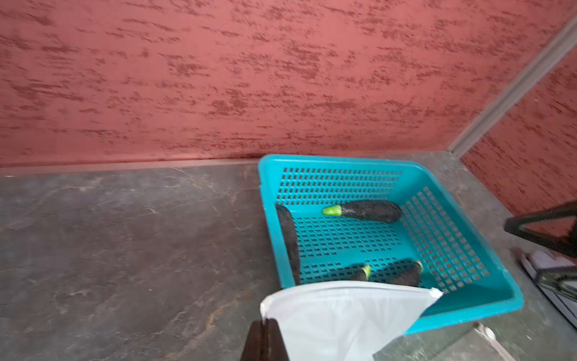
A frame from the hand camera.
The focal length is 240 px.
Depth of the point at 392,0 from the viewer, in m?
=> 0.426m, roughly.
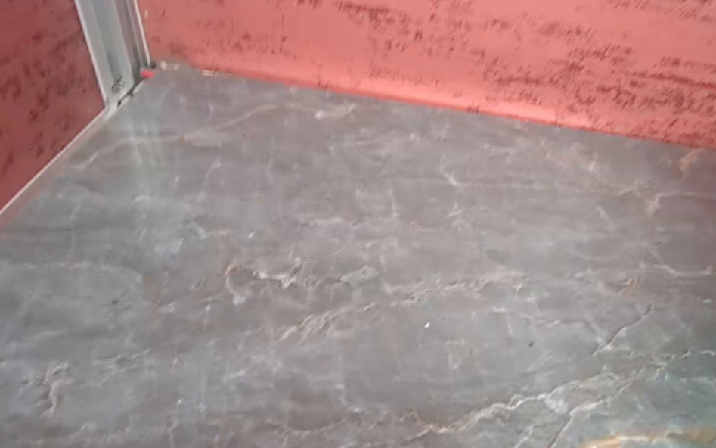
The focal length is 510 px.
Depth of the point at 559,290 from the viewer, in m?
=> 0.274m, roughly.
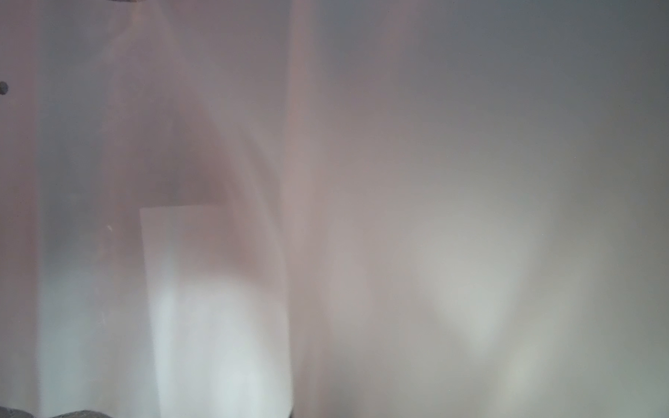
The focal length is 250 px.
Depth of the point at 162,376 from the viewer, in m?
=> 0.156m, roughly.
